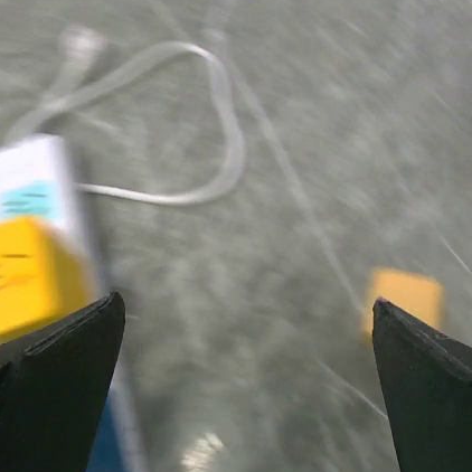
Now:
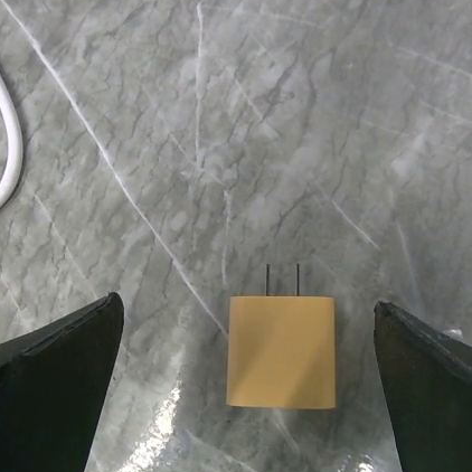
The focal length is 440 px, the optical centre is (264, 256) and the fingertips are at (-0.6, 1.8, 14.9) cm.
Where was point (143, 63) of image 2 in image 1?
[329, 134]
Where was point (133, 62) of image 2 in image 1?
[322, 132]
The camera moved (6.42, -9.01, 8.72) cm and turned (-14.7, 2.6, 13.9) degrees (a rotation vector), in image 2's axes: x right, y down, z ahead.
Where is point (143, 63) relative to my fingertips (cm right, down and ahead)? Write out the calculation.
Match in image 1: (329, 134)
Lens distortion: small
Corrected for the turn = (329, 134) rotated by (14.7, -2.6, -13.9) degrees = (266, -10)
Parallax in x = 266 − 143 = 123 px
Pixels from centre = 266 − 264 = 2 px
Depth = (focal length × move right − pixels from centre × move ahead) ÷ parallax = (440 × 6.42 − 2 × 8.72) ÷ 123 = (2824.8 − 17.44) ÷ 123 = 2807.36 ÷ 123 = 22.8 cm
Right of the camera = (x − centre x) × depth ÷ focal length = (143 − 264) × 22.8 ÷ 440 = -6.3 cm
Down from the camera = (y − centre y) × depth ÷ focal length = (63 − 256) × 22.8 ÷ 440 = -10.0 cm
From the fingertips = (right, down, depth) − fingertips = (-6.3, -10.0, 22.8) − (-0.6, 1.8, 14.9) = (-5.7, -11.8, 7.9) cm
If I closed now, would that point be between the fingertips? no
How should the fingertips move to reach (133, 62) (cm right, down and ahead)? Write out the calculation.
Match in image 1: (322, 132)
Lens distortion: small
Corrected for the turn = (322, 132) rotated by (14.7, -2.6, -13.9) degrees = (258, -10)
Parallax in x = 258 − 133 = 125 px
Pixels from centre = 258 − 264 = -6 px
Depth = (focal length × move right − pixels from centre × move ahead) ÷ parallax = (440 × 6.42 − (-6) × 8.72) ÷ 125 = (2824.8 − (-52.32)) ÷ 125 = 2877.12 ÷ 125 = 23.0 cm
Right of the camera ≈ -6.9 cm
Down from the camera ≈ -10.3 cm
From the fingertips = (right, down, depth) − fingertips = (-6.9, -10.3, 23.0) − (-0.6, 1.8, 14.9) = (-6.3, -12.1, 8.1) cm
If I closed now, would that point be between the fingertips? no
